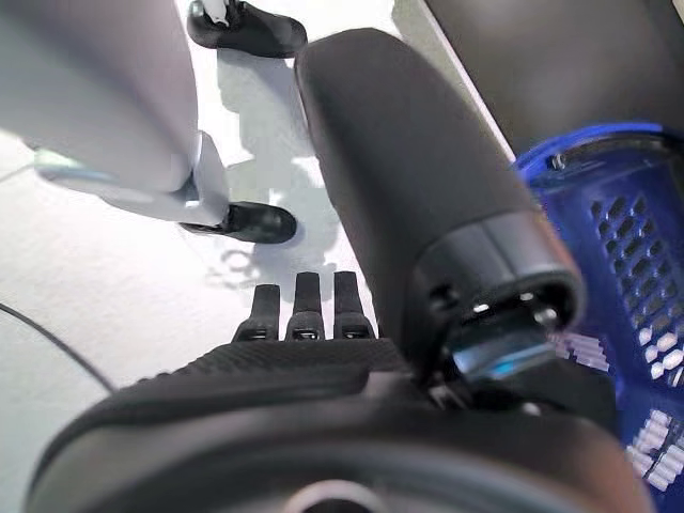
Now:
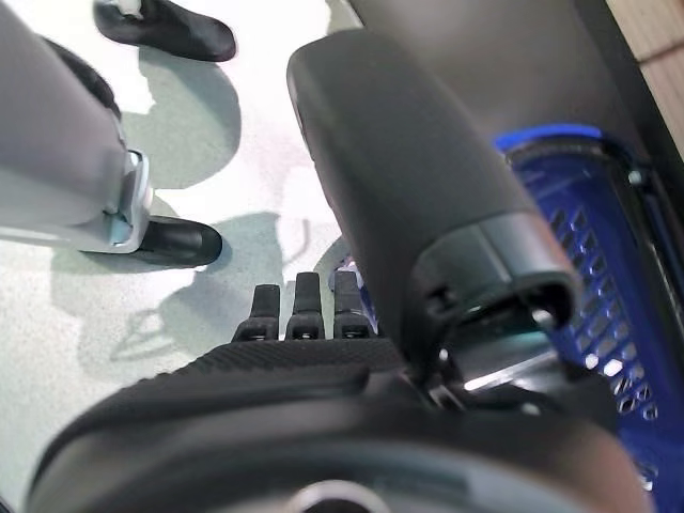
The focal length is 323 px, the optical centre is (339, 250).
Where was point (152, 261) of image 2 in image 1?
[242, 239]
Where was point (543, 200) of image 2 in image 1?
[603, 187]
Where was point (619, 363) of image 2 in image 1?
[670, 343]
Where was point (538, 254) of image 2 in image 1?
on the gripper
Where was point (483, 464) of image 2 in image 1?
on the gripper
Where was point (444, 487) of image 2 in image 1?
on the gripper
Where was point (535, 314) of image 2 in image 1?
on the gripper
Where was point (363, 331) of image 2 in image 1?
on the gripper
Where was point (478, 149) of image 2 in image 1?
on the gripper
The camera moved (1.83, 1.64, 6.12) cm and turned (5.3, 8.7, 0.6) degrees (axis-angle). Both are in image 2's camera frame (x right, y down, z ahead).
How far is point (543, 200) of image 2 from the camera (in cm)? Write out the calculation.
Same point in image 1: (603, 187)
Lens distortion: small
Corrected for the turn = (603, 187) rotated by (-5.3, -8.7, -0.6) degrees = (527, 220)
Parallax in y = 220 - 200 = 20 px
Pixels from centre = 220 - 250 = -30 px
Depth = (focal length * move down - pixels from centre * move ahead) / parallax = (323 * 1.64 - (-30) * 6.12) / 20 = (529.72 - (-183.6)) / 20 = 713.32 / 20 = 35.7 cm
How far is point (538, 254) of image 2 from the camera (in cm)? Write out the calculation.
Same point in image 1: it moves with the camera, so can't triangulate
Depth: about 5.3 cm
